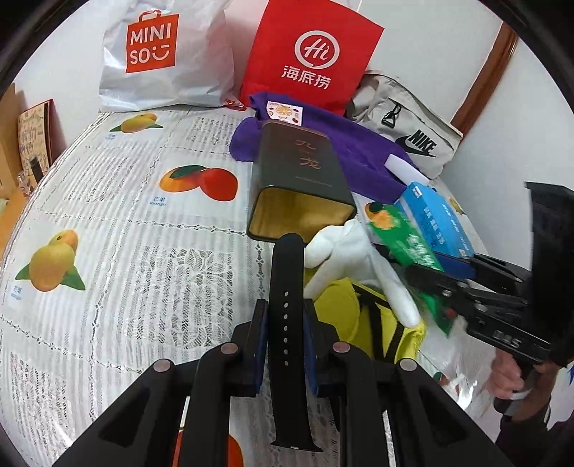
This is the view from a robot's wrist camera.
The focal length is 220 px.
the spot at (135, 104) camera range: 25 centimeters
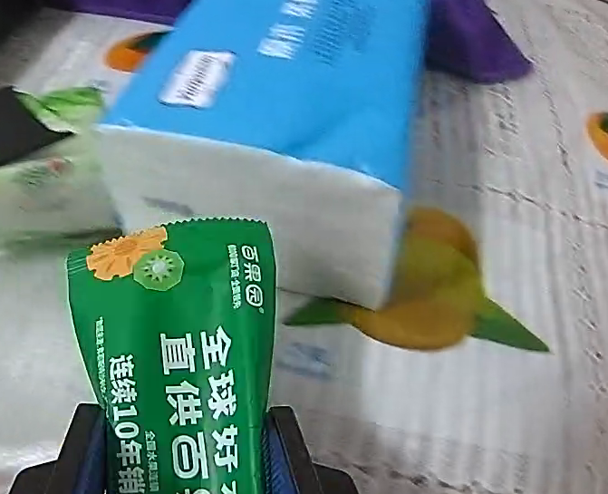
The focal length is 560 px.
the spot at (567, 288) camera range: 19 centimeters
